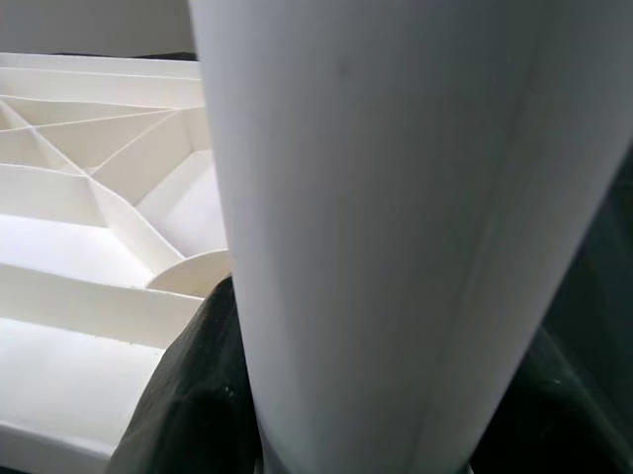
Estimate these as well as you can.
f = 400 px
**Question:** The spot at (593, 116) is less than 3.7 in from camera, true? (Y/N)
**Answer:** Y

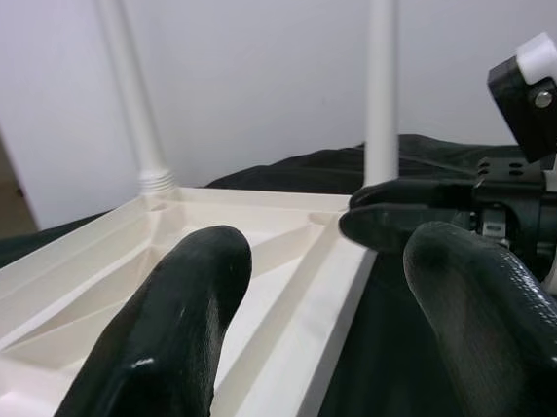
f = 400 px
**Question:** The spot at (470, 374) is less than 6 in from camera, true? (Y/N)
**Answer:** Y

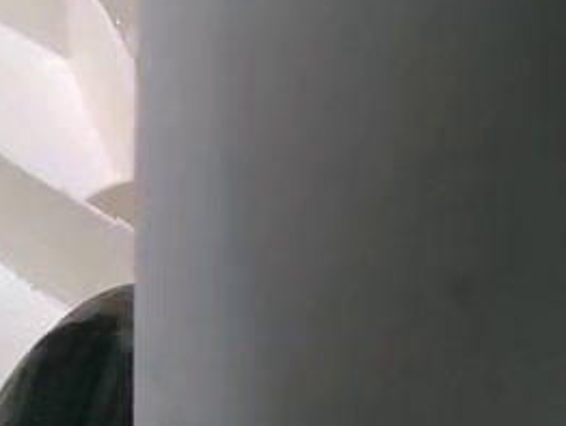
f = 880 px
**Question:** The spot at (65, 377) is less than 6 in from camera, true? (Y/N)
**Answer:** Y

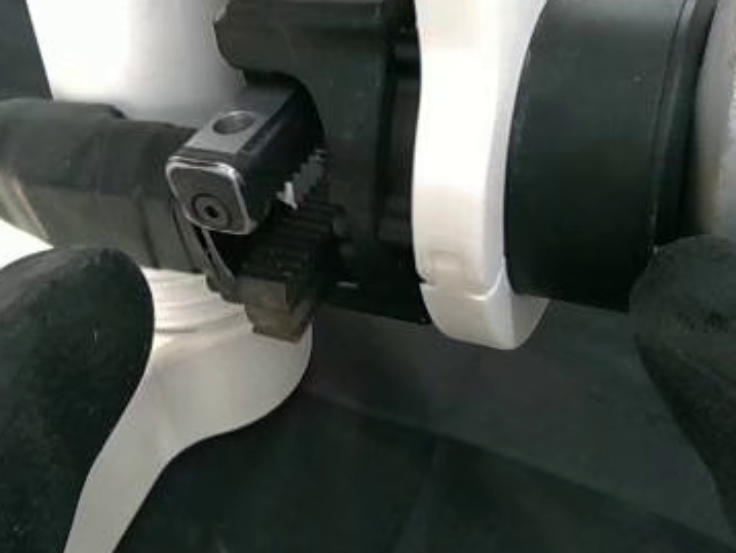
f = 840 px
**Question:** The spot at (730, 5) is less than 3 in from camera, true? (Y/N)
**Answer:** N

